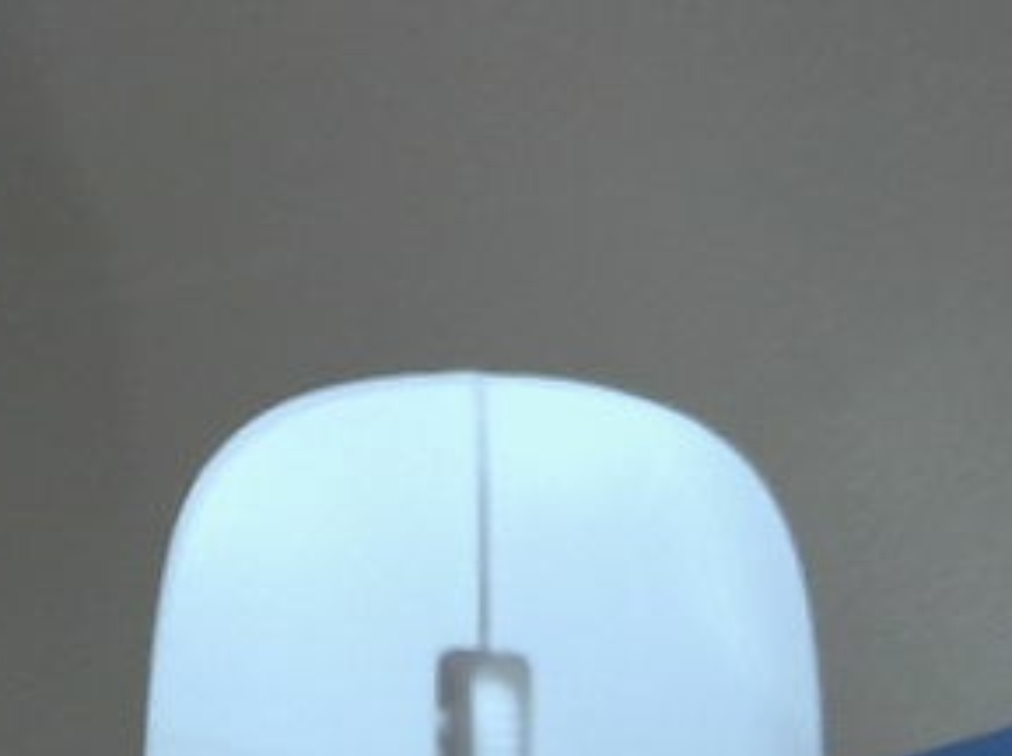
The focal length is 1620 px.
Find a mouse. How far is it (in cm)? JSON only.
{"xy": [418, 558], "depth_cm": 12.5}
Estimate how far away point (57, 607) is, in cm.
25.8
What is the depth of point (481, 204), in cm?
25.9
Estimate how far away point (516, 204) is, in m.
0.259
